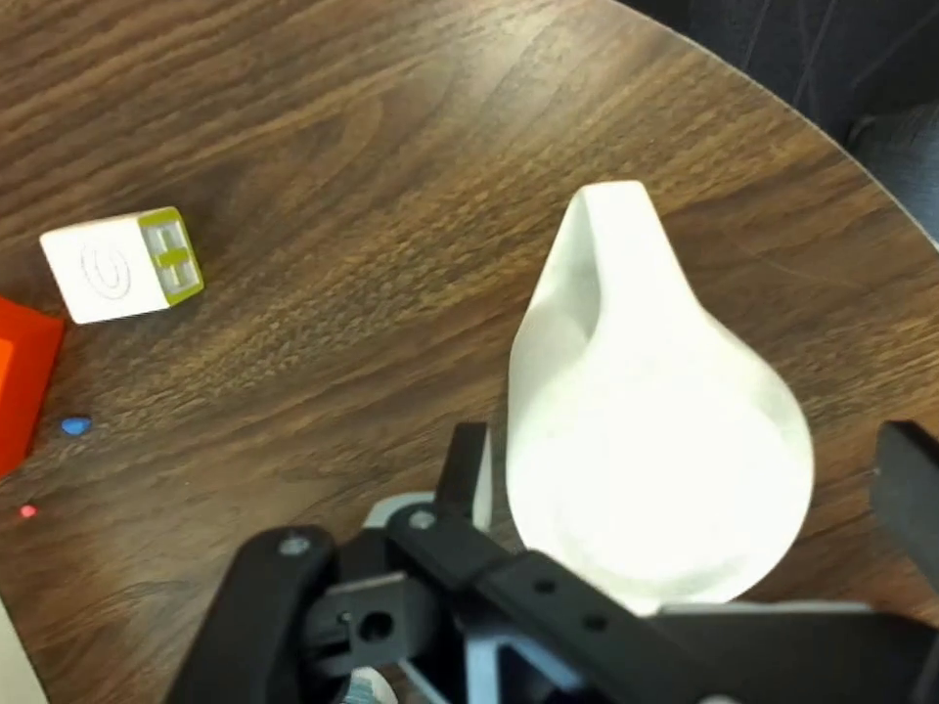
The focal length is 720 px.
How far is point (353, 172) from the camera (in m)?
0.255
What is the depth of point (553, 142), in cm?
25.5
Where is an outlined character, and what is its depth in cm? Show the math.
Pixel: (106, 272)
Edges: (112, 217), (133, 314)
Span in the image = √((133 - 112)² + (314 - 217)²) = 99 px
True span ≈ 3.1 cm
Depth = focal length × true span / span in the image = 720 × 3.1 / 99 = 22.5 cm
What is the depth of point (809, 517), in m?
0.304
